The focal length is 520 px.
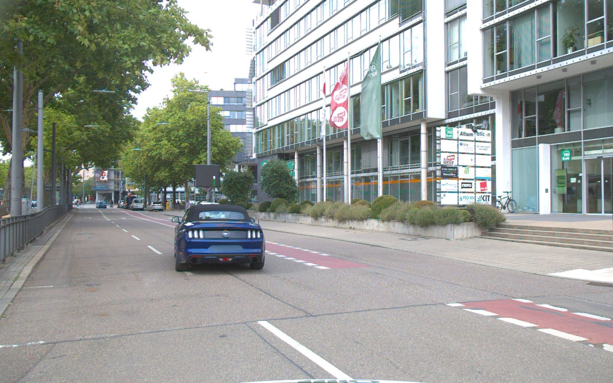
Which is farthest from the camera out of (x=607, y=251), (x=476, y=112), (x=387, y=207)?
(x=476, y=112)

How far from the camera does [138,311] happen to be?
23.7 feet

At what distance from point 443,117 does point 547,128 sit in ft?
21.4

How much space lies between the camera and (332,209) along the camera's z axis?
1121 inches

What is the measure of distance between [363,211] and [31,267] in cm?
1643

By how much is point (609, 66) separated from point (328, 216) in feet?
50.6

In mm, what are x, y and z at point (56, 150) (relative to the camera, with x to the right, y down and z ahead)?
(-23140, -3273, 46758)

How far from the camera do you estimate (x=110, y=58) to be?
42.5 ft

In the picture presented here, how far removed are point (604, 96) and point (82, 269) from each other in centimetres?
2397

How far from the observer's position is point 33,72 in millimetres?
14183

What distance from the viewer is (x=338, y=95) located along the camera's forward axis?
30.1 metres

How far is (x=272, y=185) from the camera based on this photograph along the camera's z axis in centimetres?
3826

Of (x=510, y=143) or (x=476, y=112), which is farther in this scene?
(x=476, y=112)

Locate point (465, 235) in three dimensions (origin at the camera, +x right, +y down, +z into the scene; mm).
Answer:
(5880, 1688, 19612)

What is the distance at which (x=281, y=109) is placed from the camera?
58.1 meters

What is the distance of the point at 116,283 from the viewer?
31.9ft

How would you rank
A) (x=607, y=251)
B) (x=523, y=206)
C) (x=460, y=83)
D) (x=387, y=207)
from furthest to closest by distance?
(x=460, y=83), (x=523, y=206), (x=387, y=207), (x=607, y=251)

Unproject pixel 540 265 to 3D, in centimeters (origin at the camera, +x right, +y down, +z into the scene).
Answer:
(571, 183, 1288)

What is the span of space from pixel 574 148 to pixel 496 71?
18.5 ft

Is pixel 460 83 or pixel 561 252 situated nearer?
pixel 561 252

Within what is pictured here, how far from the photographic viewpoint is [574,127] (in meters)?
26.2

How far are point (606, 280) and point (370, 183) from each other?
3337 cm

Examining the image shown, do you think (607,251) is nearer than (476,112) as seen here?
Yes
